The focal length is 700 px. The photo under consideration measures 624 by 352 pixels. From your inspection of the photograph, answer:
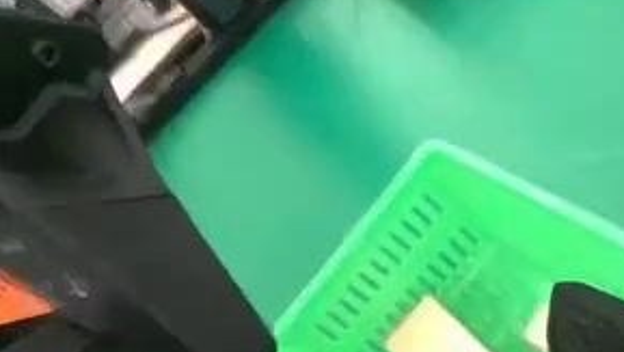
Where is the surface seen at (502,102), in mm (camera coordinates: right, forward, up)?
(93, 351, 36)

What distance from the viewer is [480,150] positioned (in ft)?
1.123

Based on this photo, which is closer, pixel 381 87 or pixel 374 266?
pixel 374 266

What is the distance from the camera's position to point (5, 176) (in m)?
0.092

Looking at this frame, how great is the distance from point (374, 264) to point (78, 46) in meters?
0.188

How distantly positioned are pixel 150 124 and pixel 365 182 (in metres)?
0.260

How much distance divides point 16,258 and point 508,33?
13.04 inches

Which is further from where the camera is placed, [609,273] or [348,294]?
[348,294]

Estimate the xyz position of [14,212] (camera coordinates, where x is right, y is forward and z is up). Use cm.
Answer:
(-3.8, 8.6, -0.5)

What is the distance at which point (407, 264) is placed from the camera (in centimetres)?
29.6

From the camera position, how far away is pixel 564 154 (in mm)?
310

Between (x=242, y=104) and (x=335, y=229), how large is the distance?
6.69 inches

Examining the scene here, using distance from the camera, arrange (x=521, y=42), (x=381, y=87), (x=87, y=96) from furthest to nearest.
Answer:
(x=381, y=87) → (x=521, y=42) → (x=87, y=96)

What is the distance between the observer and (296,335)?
0.284 m

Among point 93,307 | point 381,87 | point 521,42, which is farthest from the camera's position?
point 381,87

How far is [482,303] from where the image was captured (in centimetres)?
29.0

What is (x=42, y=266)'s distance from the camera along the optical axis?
0.086 m

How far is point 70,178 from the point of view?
0.330 feet

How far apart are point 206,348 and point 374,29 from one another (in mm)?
396

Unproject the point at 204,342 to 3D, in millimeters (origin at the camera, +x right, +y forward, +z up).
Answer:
(-13, 83, -20)

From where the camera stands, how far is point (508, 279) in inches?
11.29

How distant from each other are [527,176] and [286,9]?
0.292m
